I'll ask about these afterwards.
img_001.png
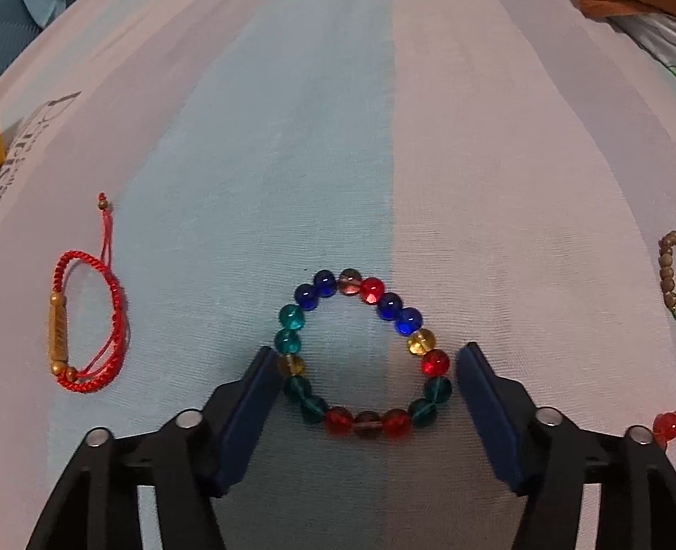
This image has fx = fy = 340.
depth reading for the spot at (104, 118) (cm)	20.8
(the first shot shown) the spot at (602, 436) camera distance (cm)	5.9
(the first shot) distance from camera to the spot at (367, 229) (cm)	14.5
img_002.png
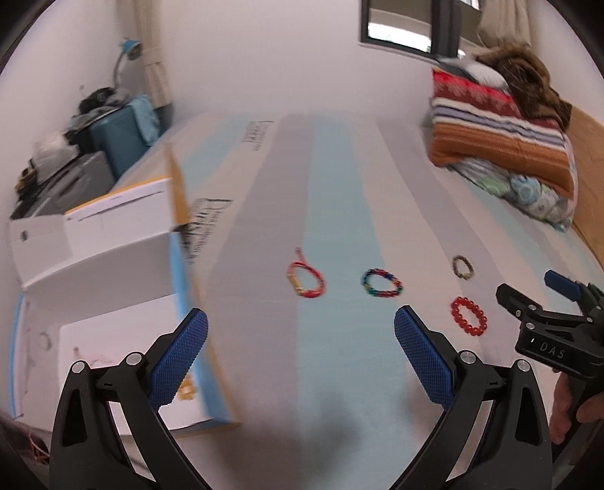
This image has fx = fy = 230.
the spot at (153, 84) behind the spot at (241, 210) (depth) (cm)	22.2
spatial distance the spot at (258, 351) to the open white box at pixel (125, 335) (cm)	21.9
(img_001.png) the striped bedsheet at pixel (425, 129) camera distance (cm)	17.6
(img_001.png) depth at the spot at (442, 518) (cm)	9.0
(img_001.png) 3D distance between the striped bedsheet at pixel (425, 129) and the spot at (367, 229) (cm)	7.9
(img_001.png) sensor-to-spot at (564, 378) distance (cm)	10.8
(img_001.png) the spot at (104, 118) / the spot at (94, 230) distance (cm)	13.0
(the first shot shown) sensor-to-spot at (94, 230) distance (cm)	15.3
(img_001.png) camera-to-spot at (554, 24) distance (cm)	28.8
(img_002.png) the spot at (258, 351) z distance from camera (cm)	28.2
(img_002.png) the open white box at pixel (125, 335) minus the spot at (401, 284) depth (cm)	-9.8
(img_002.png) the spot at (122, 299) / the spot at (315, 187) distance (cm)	50.4
